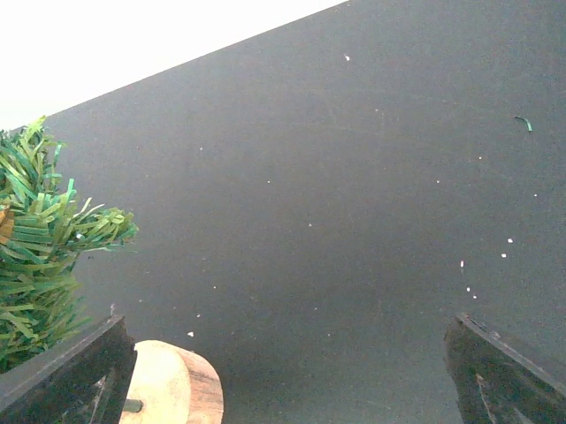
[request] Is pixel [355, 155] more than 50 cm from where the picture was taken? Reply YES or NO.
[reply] NO
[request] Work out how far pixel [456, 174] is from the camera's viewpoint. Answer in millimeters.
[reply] About 311 mm.
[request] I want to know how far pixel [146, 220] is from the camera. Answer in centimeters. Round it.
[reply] Maybe 43 cm.
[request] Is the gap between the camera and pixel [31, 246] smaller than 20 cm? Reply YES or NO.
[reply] YES
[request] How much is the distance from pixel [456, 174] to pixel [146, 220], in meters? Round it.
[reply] That's roughly 0.35 m.
